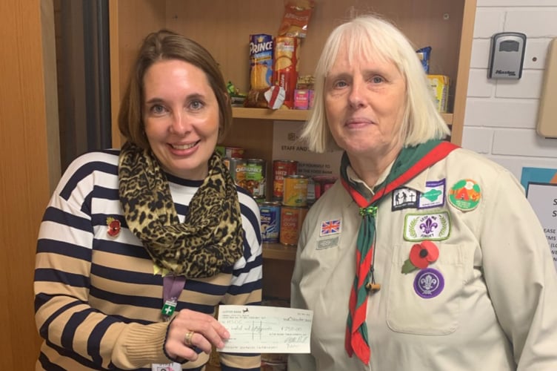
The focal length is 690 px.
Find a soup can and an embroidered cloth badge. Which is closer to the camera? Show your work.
Soup can: at (281, 174), depth ~ 170.3 cm
Embroidered cloth badge: at (427, 226), depth ~ 133.0 cm
Comparison: 133.0 < 170.3
Answer: embroidered cloth badge
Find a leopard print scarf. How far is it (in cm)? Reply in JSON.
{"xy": [164, 225], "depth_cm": 133.1}
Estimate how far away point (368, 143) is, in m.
1.326
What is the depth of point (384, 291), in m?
1.332
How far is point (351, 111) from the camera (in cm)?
133.3
